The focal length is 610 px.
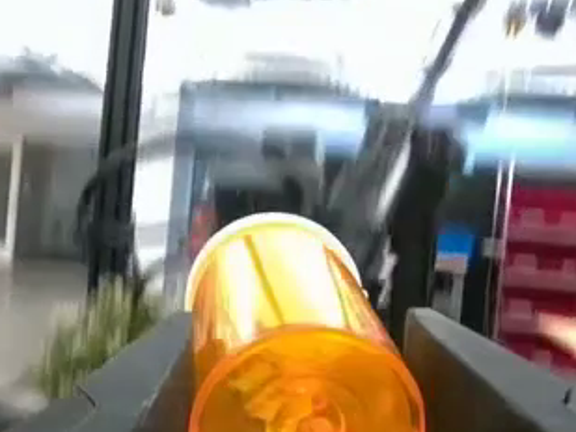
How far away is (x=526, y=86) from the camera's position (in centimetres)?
418.6

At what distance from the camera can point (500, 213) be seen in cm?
416.0

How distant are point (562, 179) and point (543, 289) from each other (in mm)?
742

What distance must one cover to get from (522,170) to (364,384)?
4371mm

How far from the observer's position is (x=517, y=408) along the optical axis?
0.07 metres

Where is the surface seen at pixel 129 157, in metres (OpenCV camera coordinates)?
(-0.186, -0.068, 0.696)

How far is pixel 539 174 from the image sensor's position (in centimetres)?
416.6

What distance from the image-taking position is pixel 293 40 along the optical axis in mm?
3711

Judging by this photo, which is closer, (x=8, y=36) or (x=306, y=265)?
(x=306, y=265)

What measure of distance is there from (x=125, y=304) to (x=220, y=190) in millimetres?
286

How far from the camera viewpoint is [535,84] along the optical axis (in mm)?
4178

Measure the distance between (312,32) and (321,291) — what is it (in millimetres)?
3774

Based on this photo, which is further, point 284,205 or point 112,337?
point 112,337

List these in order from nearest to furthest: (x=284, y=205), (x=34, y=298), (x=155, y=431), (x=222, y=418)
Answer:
(x=155, y=431)
(x=222, y=418)
(x=284, y=205)
(x=34, y=298)

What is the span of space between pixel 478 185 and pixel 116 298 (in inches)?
153.60

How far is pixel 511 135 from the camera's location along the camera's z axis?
4.18m

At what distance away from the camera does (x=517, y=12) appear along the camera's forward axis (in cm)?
393.0

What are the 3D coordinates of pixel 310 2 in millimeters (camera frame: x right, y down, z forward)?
(128, -1284, 3686)

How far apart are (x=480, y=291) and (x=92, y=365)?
3.92 meters

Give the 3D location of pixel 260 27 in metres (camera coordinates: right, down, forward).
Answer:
(-0.176, -1.148, 3.692)

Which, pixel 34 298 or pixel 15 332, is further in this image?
pixel 34 298

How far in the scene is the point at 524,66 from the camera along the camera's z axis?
13.191 ft

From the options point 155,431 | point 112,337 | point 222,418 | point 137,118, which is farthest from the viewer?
point 137,118
